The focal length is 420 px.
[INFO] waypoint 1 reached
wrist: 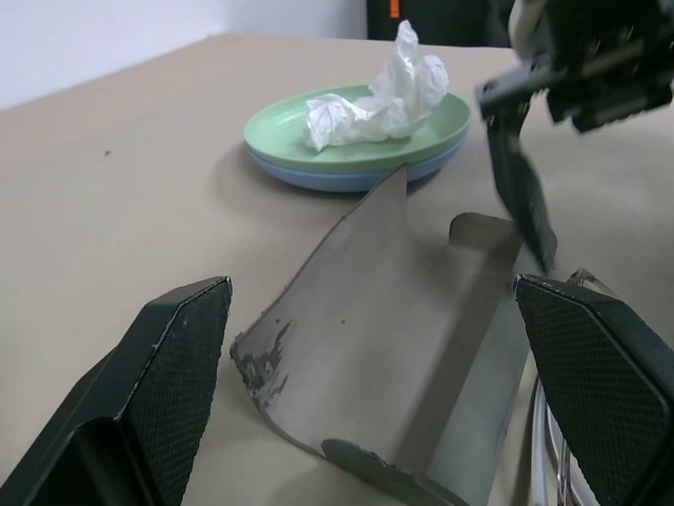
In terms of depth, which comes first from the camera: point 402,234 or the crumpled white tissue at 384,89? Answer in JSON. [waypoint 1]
{"answer": "point 402,234"}
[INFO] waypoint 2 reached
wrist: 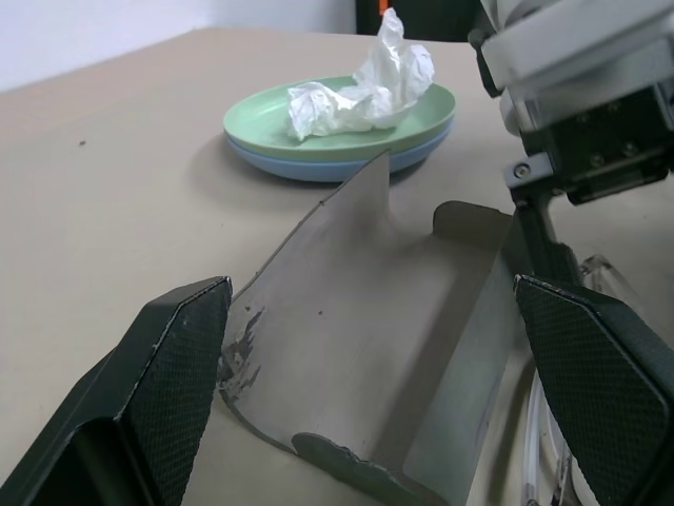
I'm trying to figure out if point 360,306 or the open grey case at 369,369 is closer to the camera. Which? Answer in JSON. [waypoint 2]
{"answer": "open grey case at 369,369"}
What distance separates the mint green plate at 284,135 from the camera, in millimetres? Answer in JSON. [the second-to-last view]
{"answer_mm": 350}
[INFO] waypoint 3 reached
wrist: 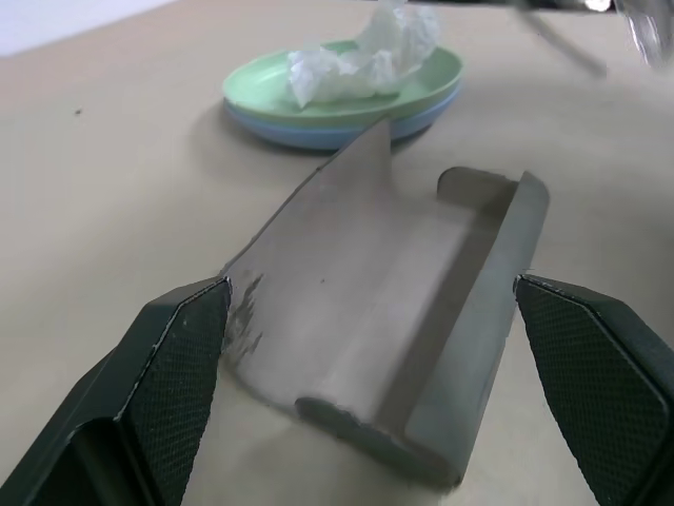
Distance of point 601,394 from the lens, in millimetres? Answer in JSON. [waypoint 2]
{"answer_mm": 68}
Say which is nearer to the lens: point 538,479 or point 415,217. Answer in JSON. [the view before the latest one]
{"answer": "point 538,479"}
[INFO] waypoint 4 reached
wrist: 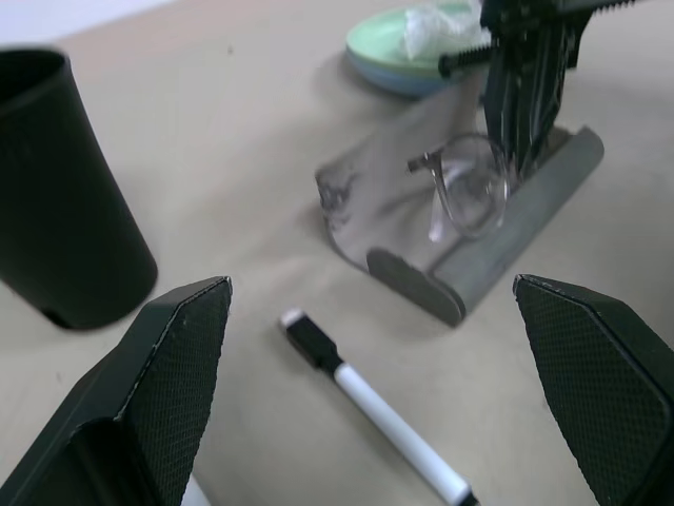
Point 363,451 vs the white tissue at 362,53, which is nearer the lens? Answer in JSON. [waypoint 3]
{"answer": "point 363,451"}
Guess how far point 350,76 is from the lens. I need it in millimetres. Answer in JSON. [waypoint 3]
{"answer_mm": 305}
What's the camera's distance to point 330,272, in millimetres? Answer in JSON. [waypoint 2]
{"answer_mm": 197}
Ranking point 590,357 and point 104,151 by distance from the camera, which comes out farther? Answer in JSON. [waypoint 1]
{"answer": "point 104,151"}
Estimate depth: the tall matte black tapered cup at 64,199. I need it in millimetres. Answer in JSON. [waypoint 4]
{"answer_mm": 163}
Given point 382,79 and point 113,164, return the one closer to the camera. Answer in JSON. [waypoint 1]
{"answer": "point 382,79"}
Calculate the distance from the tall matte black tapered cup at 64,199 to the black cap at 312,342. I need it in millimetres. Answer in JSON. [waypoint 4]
{"answer_mm": 115}
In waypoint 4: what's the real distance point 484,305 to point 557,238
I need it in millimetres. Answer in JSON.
{"answer_mm": 61}
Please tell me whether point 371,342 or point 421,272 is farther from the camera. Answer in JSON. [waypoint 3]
{"answer": "point 421,272"}
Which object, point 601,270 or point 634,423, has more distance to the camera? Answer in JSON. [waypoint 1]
{"answer": "point 601,270"}
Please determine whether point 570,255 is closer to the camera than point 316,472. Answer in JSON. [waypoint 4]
{"answer": false}
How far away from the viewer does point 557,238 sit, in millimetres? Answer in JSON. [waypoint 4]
{"answer_mm": 221}
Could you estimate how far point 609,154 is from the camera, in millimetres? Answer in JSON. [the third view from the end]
{"answer_mm": 134}
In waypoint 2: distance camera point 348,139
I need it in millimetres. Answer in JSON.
{"answer_mm": 312}
